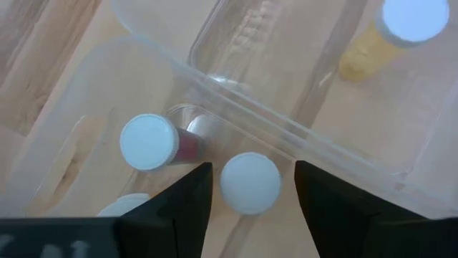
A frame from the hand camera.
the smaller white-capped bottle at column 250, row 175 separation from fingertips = 1 centimeter
